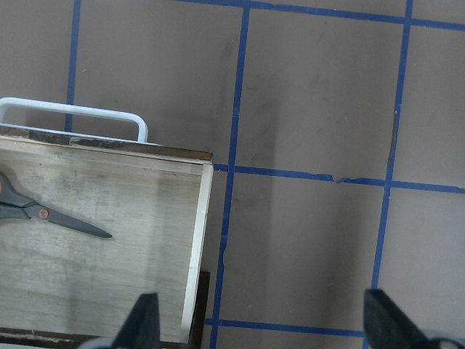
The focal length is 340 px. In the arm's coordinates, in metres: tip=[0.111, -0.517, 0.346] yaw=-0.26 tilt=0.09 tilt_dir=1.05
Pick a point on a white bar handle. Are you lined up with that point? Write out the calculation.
White bar handle: pixel (7, 102)
Spot straight below the gripper: (238, 211)
Offset right in the picture: about -0.245 m
Offset up in the picture: about 0.140 m
Picture right, in the arm's axes = (cos(yaw), sin(yaw)) = (cos(-0.26), sin(-0.26)) = (0.966, -0.257)
Picture up, in the arm's axes = (-sin(yaw), cos(yaw)) = (0.257, 0.966)
Move = offset right * picture right + offset up * picture up = -0.245 * (0.966, -0.257) + 0.140 * (0.257, 0.966) = (-0.201, 0.198) m
Goal = tip + move = (0.111, -0.517) + (-0.201, 0.198) = (-0.090, -0.319) m
Length of the move = sqrt((-0.201)^2 + 0.198^2) = 0.282 m
Lined up (within 0.02 m)? 0.282 >= 0.02, so no
